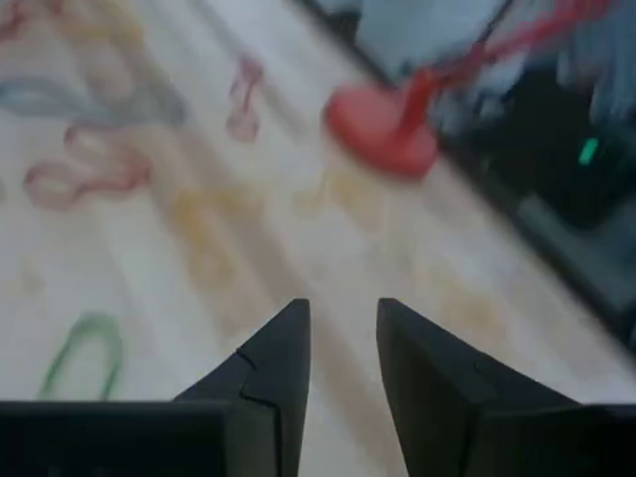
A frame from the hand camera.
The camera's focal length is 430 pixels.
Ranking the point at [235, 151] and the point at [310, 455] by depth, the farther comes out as the point at [235, 151].
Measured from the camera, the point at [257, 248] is 34.4 cm away.
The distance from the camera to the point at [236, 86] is 47.4 cm.
